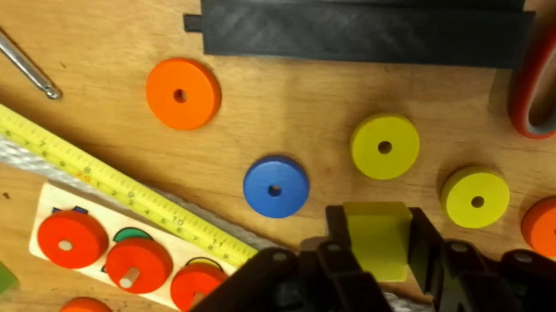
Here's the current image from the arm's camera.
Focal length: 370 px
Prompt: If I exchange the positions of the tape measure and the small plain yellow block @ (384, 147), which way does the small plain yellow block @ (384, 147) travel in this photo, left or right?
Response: left

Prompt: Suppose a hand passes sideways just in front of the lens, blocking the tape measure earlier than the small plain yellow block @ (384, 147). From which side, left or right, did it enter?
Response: left

